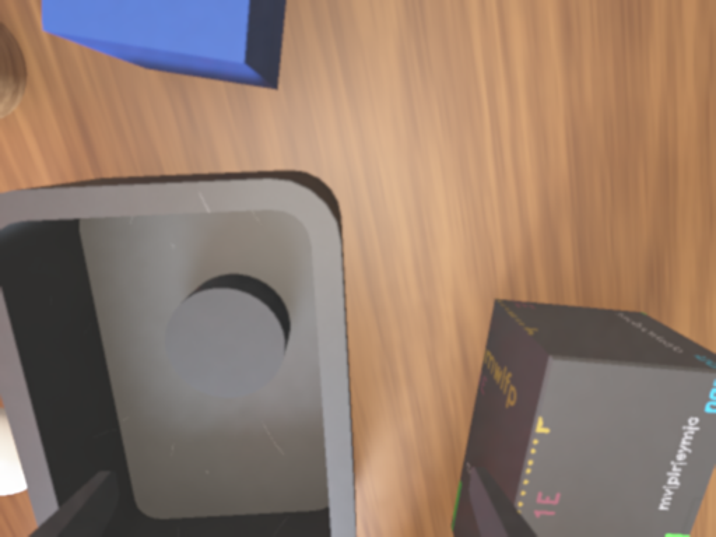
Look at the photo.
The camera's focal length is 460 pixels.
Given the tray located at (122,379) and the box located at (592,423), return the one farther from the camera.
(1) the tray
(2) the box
1

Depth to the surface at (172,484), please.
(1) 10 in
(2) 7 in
2

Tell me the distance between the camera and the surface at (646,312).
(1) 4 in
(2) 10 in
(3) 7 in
3

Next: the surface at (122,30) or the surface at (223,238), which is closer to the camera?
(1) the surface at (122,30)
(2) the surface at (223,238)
1

